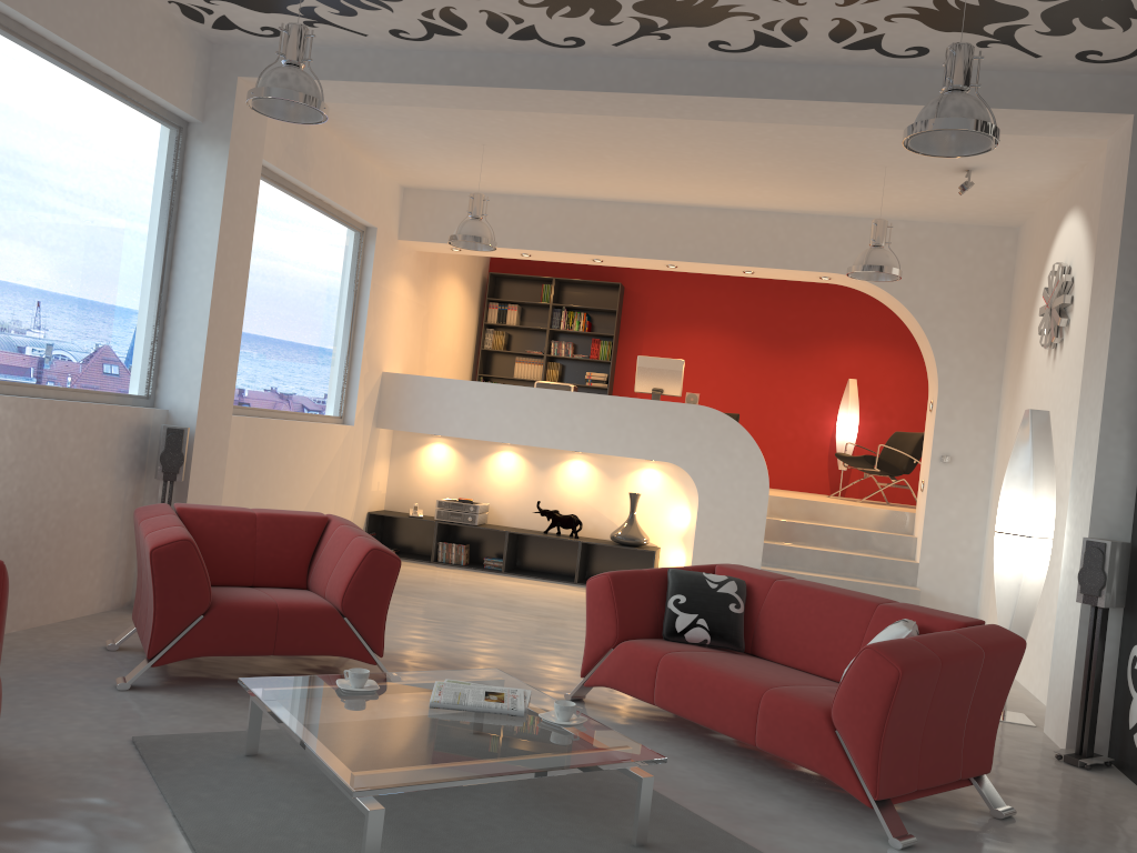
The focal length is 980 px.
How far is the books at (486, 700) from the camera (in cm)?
366.6
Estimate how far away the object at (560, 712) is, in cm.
353.2
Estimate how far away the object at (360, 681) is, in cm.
365.2
